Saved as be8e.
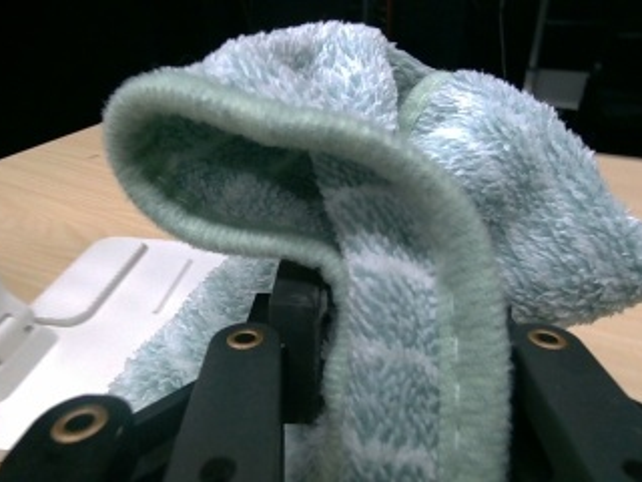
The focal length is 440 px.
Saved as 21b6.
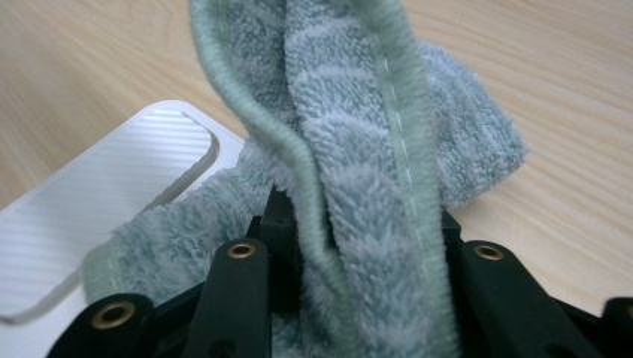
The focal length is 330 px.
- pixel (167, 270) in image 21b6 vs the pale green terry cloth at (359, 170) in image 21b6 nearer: the pale green terry cloth at (359, 170) in image 21b6
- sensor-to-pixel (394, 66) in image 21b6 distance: 2.6 in
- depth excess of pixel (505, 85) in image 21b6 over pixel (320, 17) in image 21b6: 4.1 in
